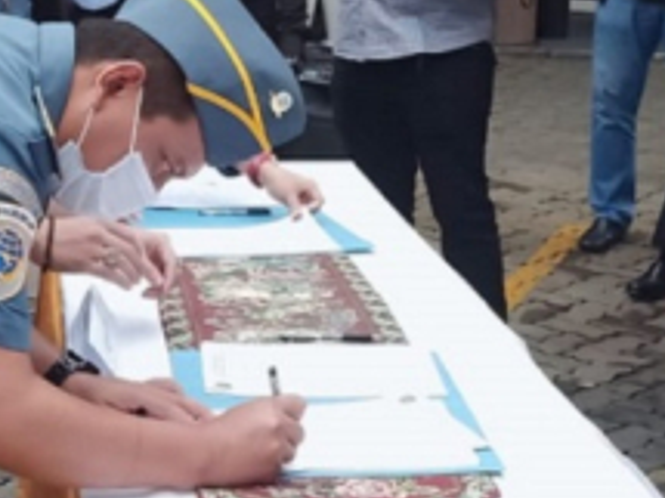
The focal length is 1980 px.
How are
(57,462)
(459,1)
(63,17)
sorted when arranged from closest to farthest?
(57,462) → (63,17) → (459,1)

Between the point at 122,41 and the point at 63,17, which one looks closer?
the point at 122,41

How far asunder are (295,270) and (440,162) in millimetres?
1778

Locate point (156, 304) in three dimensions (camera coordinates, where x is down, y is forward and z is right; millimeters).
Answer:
(87, 3134, -278)

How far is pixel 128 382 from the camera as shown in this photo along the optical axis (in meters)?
2.53

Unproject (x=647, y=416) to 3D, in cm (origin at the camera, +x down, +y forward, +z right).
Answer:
(46, 542, 86)

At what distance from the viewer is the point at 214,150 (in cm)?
229

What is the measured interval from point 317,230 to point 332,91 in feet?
5.42

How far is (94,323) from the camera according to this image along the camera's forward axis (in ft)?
9.94

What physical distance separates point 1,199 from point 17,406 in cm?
23

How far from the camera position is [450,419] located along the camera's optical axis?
257 centimetres

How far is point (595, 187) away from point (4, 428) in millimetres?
5322

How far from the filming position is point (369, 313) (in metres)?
3.07

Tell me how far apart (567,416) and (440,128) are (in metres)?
2.49

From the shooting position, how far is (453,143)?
5.09 meters

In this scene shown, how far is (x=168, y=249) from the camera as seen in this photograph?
314 centimetres

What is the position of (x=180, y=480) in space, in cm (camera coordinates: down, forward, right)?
(27, 231, -18)

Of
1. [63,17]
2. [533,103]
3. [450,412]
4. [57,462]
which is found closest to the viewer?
[57,462]

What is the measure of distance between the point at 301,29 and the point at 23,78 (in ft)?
10.8

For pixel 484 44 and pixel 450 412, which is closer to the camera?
pixel 450 412

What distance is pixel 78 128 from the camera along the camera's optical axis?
221cm

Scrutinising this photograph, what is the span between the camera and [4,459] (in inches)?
85.3

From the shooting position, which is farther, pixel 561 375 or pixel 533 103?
pixel 533 103
